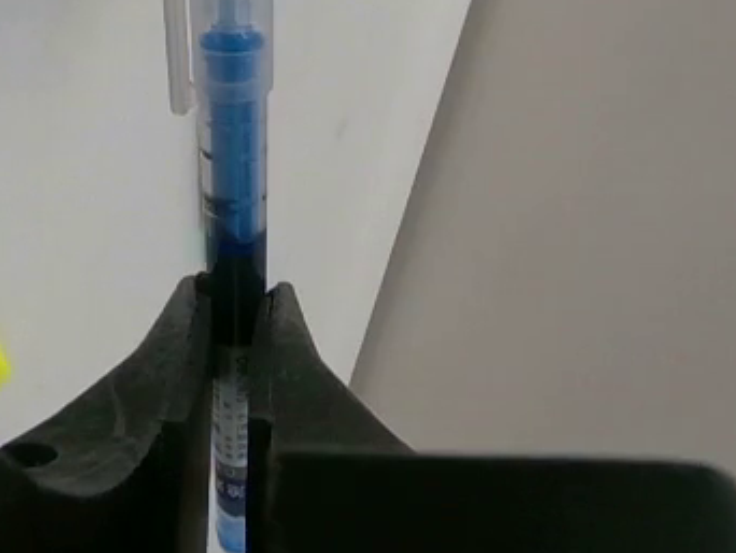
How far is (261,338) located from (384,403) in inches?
24.44

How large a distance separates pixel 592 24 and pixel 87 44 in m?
0.433

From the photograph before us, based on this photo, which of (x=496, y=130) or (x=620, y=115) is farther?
(x=496, y=130)

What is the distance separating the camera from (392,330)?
2.376 feet

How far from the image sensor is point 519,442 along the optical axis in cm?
67.4

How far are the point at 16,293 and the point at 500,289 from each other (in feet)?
1.338

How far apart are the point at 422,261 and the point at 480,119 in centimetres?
12.6

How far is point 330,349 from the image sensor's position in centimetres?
67.9

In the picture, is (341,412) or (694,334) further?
(694,334)

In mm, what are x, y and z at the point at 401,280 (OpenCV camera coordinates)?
(27, 3, 722)

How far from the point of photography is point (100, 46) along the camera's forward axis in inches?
14.40

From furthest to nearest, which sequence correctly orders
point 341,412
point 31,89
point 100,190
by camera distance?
point 100,190
point 31,89
point 341,412

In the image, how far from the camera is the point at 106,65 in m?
0.373

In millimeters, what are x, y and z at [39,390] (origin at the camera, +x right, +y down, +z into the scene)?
(-162, 57, 408)

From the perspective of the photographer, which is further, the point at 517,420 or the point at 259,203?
the point at 517,420

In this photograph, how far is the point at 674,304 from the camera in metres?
0.628

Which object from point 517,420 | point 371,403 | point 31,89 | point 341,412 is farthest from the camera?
point 371,403

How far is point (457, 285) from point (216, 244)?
1.902 ft

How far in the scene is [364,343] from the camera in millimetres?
733

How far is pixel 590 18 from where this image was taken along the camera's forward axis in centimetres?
66.0

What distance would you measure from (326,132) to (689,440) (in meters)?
0.328

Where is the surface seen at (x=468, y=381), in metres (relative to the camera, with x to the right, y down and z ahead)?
(0.077, 0.082, 0.693)

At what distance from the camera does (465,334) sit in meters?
0.695
